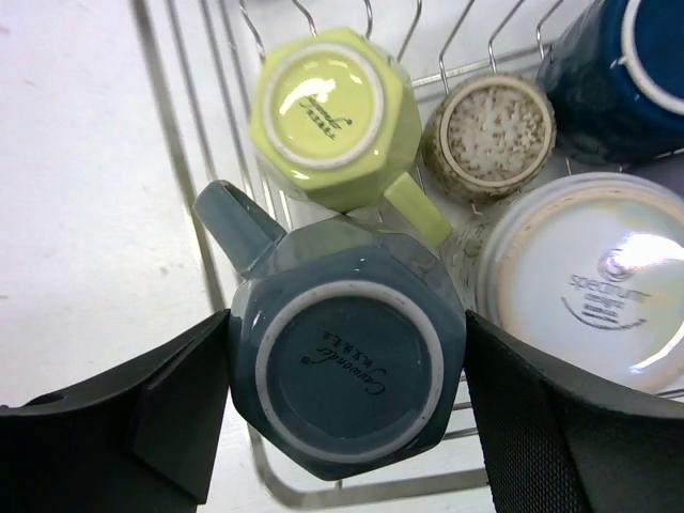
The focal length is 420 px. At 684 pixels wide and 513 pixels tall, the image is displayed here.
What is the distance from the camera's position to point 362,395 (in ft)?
0.34

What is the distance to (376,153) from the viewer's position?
6.33 inches

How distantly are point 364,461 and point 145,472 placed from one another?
0.05m

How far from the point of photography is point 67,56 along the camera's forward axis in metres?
0.32

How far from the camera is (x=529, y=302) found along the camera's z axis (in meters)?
0.15

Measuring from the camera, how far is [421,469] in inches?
11.96

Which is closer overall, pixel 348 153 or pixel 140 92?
pixel 348 153

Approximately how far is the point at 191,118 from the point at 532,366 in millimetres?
301

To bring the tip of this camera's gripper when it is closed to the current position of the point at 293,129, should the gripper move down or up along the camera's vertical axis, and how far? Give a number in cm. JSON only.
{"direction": "up", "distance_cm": 7.0}

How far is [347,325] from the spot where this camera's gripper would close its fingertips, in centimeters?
4.7

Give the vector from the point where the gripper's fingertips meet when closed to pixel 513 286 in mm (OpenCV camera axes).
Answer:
(60, -9, 1)

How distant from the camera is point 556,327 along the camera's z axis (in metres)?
0.15

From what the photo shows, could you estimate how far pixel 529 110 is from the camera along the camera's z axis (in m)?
0.22

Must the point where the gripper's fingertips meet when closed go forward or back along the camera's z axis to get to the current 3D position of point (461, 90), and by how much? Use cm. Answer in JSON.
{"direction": "forward", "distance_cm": 7.1}

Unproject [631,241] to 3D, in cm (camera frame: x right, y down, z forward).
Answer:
(9.8, -0.8, 14.6)

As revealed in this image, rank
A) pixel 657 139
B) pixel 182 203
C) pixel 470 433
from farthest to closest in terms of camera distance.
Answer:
1. pixel 182 203
2. pixel 470 433
3. pixel 657 139

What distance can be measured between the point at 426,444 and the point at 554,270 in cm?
8.0

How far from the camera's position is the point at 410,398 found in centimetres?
10.6

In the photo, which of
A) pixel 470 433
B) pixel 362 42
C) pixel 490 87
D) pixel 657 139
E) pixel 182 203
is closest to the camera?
pixel 362 42

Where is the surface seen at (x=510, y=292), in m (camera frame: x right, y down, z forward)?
(0.057, 0.010, 0.150)

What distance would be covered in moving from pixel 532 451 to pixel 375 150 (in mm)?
113

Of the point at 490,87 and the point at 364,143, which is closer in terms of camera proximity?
the point at 364,143

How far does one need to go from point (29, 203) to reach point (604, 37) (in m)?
0.40

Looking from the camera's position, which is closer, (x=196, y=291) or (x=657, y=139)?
(x=657, y=139)

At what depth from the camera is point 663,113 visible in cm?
17.1

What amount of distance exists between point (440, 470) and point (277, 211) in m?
0.22

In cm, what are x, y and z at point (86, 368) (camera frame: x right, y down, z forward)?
(-21.3, 8.5, 33.5)
